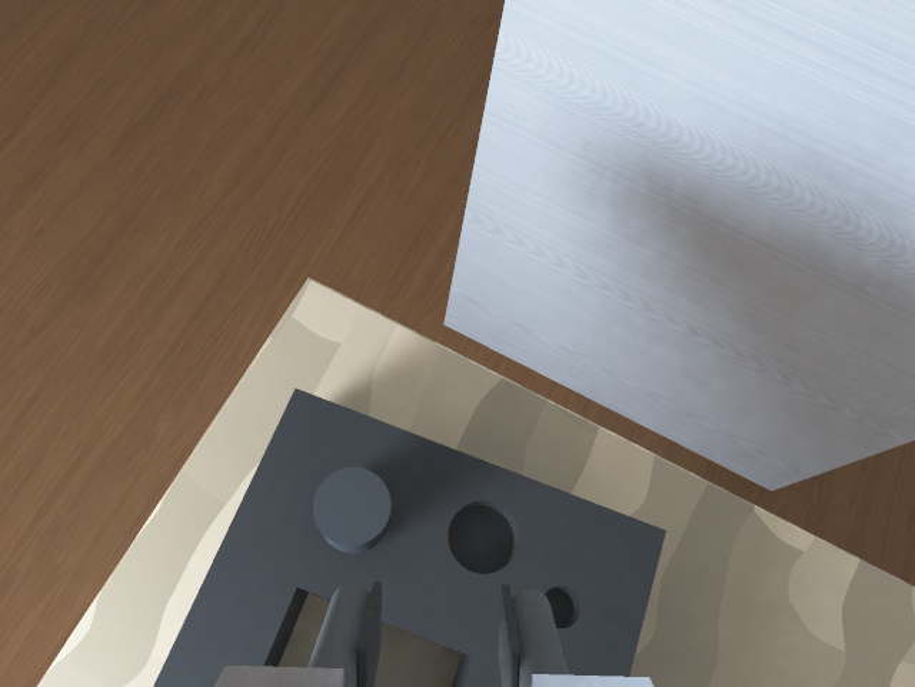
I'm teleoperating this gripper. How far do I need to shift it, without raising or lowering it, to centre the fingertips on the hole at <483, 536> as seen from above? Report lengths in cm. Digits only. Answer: 5.7
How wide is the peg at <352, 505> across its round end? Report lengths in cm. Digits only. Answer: 3.7
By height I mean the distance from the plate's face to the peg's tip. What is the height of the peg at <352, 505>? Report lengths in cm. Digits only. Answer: 3.7
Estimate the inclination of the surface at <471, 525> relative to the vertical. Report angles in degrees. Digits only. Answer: 90
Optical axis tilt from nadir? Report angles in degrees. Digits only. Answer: 21
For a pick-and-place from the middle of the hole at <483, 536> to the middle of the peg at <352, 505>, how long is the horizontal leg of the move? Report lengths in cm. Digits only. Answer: 6.8
